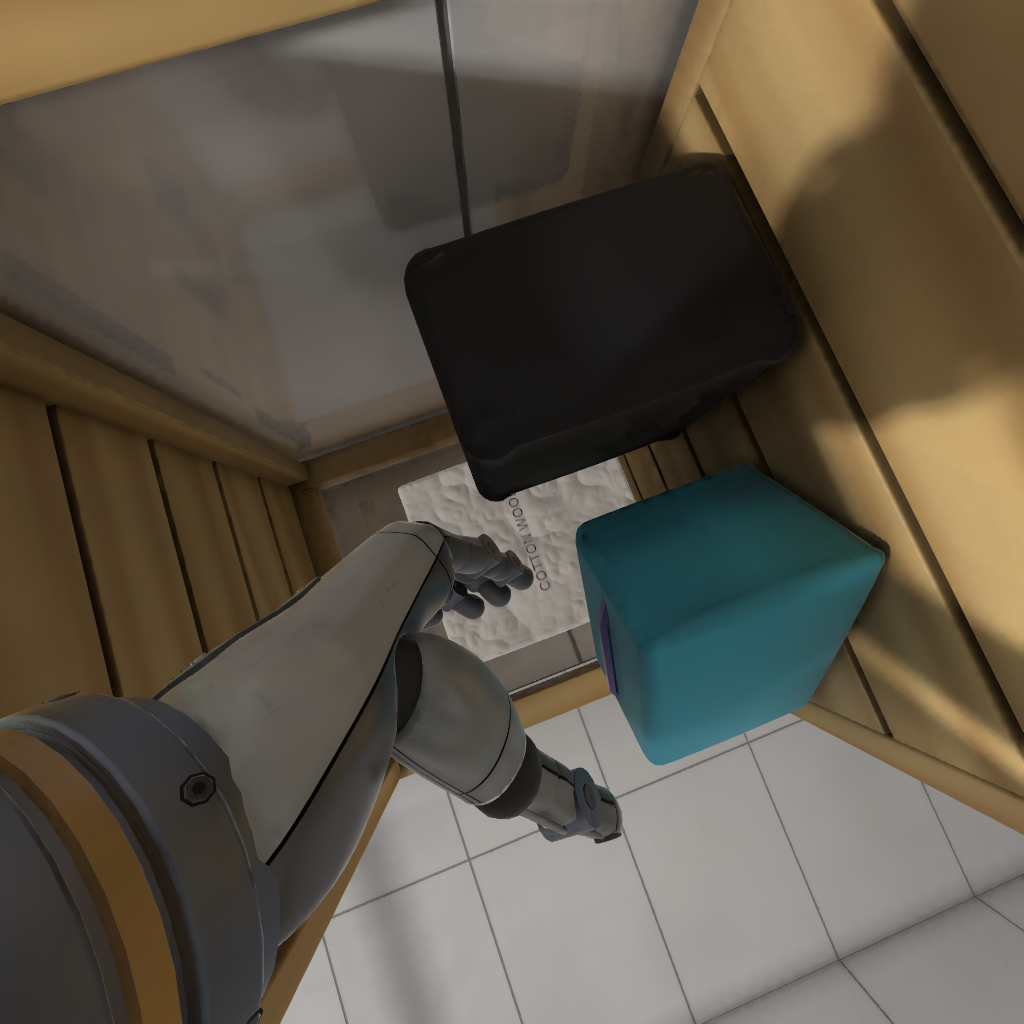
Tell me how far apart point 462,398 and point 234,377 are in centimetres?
19.7

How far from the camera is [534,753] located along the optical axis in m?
0.113

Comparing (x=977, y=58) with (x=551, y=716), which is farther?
(x=551, y=716)

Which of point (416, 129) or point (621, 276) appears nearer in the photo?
point (621, 276)

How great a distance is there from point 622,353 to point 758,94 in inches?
3.59

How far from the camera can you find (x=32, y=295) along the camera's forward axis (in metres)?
0.155

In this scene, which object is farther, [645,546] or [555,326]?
[645,546]

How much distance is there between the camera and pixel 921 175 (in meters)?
0.094

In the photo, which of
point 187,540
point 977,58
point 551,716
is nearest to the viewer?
point 977,58

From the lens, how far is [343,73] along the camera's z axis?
0.411ft

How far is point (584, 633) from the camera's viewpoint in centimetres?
41.9

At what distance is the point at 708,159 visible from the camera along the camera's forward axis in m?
0.150

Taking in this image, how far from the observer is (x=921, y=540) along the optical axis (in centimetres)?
12.6

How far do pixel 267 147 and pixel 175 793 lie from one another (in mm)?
188

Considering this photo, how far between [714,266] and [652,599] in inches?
4.43

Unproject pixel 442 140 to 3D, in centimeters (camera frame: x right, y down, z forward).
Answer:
(-2.7, -14.5, 15.4)

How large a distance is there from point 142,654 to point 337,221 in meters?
0.209

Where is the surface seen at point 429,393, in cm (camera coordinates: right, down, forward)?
(-7.3, -10.4, 34.8)

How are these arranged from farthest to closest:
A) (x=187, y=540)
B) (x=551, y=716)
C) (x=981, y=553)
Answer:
(x=551, y=716), (x=187, y=540), (x=981, y=553)

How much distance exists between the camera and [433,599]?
4.58 inches

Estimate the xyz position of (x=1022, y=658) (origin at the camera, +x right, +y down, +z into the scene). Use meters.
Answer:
(0.141, 0.040, 0.109)

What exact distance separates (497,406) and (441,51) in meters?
0.119

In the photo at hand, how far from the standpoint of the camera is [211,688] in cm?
6.7
